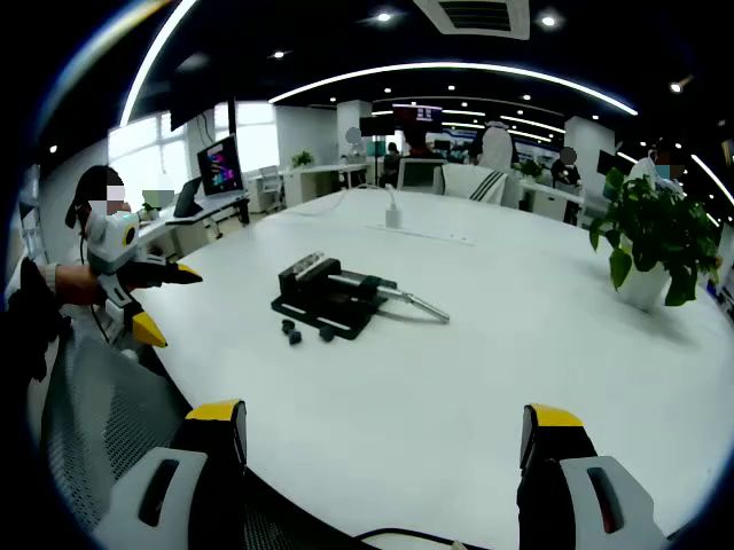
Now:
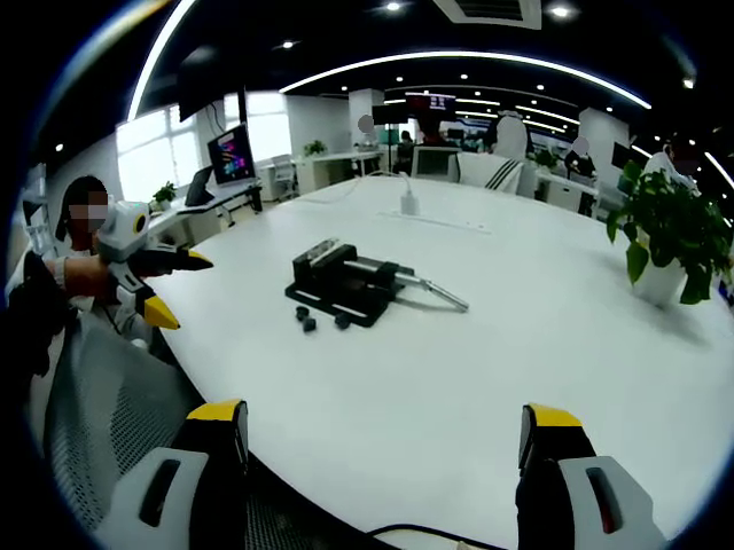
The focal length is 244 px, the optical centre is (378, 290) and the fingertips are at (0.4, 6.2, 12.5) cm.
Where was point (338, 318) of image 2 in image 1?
[323, 331]
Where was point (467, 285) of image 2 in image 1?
[450, 297]
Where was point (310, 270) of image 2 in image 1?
[295, 284]
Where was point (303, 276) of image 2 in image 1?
[289, 290]
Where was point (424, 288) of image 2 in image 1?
[406, 301]
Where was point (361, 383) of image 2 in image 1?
[347, 393]
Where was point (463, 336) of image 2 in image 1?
[448, 345]
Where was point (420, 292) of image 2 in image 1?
[402, 305]
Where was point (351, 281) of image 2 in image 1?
[335, 294]
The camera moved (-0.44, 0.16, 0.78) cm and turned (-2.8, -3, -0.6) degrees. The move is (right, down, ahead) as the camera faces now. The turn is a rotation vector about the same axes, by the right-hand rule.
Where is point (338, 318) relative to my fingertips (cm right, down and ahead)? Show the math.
Same point in image 1: (323, 331)
Lens distortion: small
Without the rotation = (323, 331) rotated by (2.8, 3, 0.6) degrees = (336, 318)
Disparity in x = 336 - 338 = -2 px, too small to triangulate
Depth by eye: about 27.8 cm
Right of the camera = (x - centre x) * depth / focal length = (338 - 378) * 27.8 / 244 = -4.6 cm
Down from the camera = (y - centre y) * depth / focal length = (318 - 290) * 27.8 / 244 = 3.2 cm
Offset = (right, down, depth) - fingertips = (-4.6, 3.2, 27.8) - (0.4, 6.2, 12.5) = (-5.0, -3.0, 15.3) cm
If I closed now, would that point be between the fingertips? no
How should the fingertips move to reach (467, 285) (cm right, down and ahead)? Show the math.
Same point in image 1: (450, 297)
Lens distortion: small
Without the rotation = (450, 297) rotated by (2.8, 3, 0.6) degrees = (464, 286)
Disparity in x = 464 - 467 = -3 px, too small to triangulate
Depth by eye: about 33.5 cm
Right of the camera: about 12.8 cm
Down from the camera: about -0.6 cm
Offset = (right, down, depth) - fingertips = (12.8, -0.6, 33.5) - (0.4, 6.2, 12.5) = (12.4, -6.8, 21.0) cm
If I closed now, would that point be between the fingertips? no
